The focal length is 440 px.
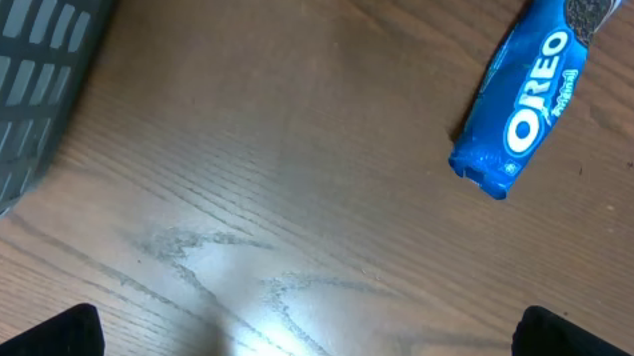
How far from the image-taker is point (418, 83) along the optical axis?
0.326m

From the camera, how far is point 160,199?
33.3cm

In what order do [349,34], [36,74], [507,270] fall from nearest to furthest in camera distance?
[36,74] < [349,34] < [507,270]

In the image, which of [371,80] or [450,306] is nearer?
[371,80]

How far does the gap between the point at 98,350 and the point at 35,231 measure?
28.9 cm

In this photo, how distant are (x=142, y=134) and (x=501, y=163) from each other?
26.3 cm

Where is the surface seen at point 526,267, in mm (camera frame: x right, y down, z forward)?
(166, 71, 349)

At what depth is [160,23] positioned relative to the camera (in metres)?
0.315

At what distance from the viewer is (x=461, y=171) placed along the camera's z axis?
32.8 centimetres

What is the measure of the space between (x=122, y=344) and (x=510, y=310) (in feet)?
1.041

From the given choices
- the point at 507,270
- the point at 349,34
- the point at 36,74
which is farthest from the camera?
the point at 507,270

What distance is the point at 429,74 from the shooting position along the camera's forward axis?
326 mm

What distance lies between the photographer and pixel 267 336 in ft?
1.150

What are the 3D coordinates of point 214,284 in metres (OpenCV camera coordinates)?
(-0.082, 0.085, 0.343)

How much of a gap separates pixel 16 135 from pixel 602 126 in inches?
15.94

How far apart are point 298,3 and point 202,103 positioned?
0.102m

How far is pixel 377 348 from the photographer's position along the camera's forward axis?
355mm

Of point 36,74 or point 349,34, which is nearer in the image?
point 36,74

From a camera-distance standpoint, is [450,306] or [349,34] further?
[450,306]

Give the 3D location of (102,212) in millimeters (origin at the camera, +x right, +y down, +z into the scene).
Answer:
(-168, 27, 333)

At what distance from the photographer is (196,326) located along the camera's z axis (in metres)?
0.348

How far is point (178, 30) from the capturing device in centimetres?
31.6

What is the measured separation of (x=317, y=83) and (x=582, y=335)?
269mm
